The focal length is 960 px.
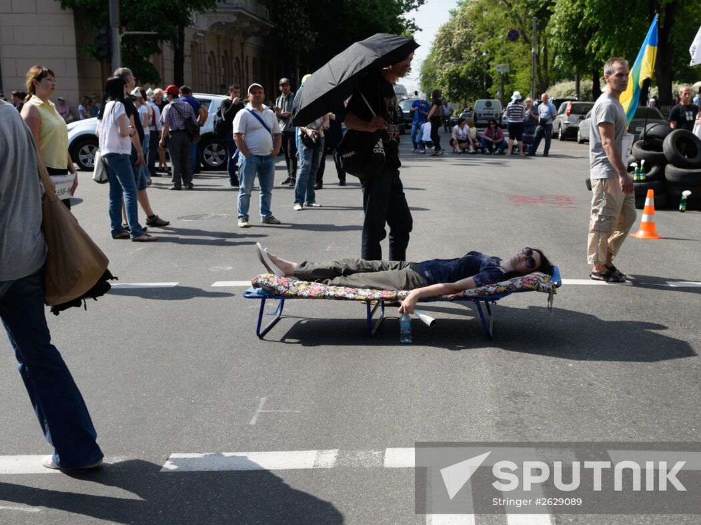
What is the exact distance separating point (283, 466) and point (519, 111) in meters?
24.8

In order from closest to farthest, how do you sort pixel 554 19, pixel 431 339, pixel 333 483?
pixel 333 483
pixel 431 339
pixel 554 19

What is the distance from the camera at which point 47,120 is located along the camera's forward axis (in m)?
8.39

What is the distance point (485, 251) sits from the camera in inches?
420

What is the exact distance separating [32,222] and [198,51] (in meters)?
40.6

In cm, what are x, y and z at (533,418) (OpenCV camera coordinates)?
(95, 81, 495)

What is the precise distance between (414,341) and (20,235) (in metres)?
3.23

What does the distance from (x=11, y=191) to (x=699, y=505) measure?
310 cm

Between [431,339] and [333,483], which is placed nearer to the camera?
[333,483]

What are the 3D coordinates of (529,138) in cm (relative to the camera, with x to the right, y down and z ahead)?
(536, -371, 2878)

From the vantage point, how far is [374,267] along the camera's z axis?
23.6 ft

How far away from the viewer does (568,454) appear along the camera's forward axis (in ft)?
14.5

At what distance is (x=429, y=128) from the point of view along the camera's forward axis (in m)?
29.2

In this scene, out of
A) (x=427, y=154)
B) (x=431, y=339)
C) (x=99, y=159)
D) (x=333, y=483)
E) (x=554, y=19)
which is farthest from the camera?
(x=554, y=19)

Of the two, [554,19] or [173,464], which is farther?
[554,19]

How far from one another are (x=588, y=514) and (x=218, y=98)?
61.5 ft

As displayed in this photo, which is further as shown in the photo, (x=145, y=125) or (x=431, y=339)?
(x=145, y=125)

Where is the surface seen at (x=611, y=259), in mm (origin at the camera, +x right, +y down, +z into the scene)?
(2378, -28, 8710)

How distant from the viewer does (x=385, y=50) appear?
23.5 ft

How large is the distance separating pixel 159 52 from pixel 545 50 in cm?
4244

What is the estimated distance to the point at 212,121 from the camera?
2129cm

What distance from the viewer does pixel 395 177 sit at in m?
7.60

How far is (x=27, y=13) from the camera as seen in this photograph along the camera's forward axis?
31832mm
